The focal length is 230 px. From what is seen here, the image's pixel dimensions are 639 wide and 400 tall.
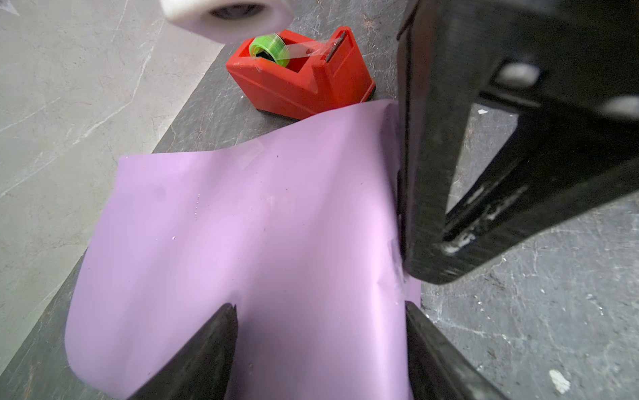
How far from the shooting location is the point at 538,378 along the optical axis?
10.9 centimetres

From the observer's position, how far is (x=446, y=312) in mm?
133

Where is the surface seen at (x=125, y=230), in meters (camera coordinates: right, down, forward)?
(-0.136, 0.020, 0.158)

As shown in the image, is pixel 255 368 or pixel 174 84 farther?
pixel 174 84

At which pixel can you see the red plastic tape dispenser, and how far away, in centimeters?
(299, 83), 20.4 centimeters

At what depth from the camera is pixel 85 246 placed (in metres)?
0.357

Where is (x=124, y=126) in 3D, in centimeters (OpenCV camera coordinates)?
(-33.3, -11.7, 37.6)

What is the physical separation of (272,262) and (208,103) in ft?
1.220

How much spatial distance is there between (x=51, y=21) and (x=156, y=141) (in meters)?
0.185

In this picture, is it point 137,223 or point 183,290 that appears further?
point 137,223

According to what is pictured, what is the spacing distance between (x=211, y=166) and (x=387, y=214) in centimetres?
12.1

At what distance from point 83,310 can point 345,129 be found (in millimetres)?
193

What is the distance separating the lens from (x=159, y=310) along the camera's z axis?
0.117 m

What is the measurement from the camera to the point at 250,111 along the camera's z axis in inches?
12.31

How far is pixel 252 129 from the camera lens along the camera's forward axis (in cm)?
29.2

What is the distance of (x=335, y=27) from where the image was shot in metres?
0.317

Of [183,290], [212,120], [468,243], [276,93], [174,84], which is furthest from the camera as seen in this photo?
[174,84]

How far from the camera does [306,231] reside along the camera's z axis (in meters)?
0.096
